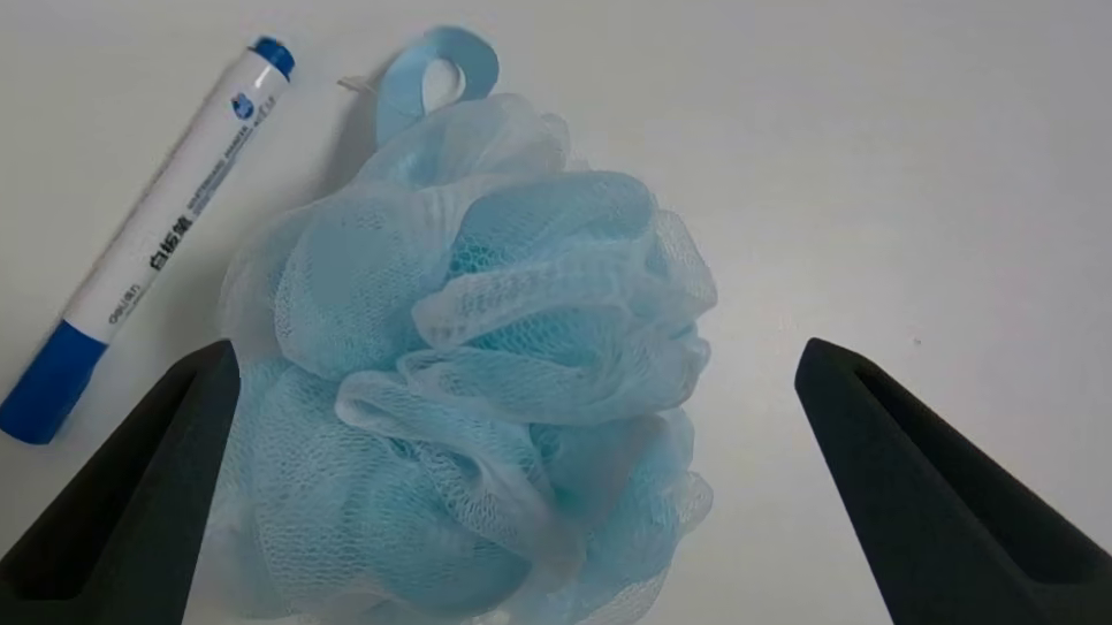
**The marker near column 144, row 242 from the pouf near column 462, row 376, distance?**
152 mm

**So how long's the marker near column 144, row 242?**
155 mm

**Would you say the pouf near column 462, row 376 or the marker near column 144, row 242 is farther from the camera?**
The marker

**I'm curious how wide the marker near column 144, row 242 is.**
19 mm

